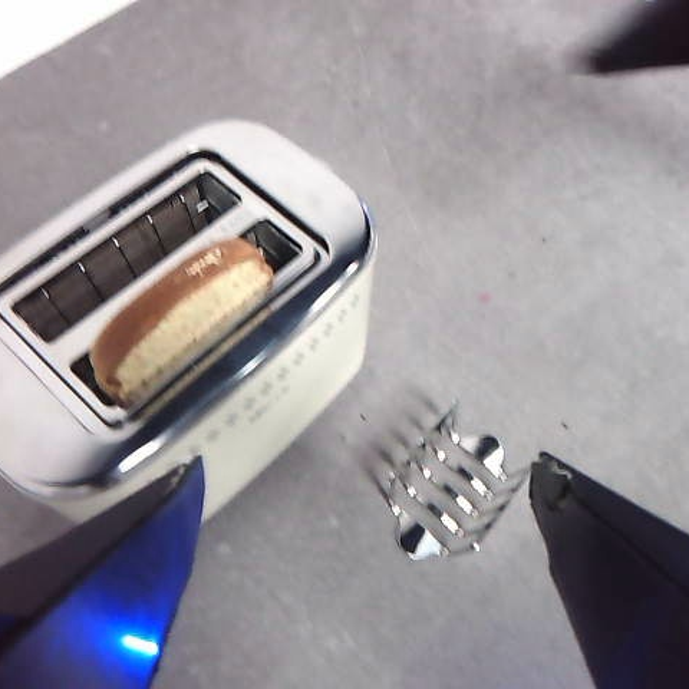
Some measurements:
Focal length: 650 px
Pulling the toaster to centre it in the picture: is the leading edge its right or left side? right
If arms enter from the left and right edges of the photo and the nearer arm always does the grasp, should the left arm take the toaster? yes
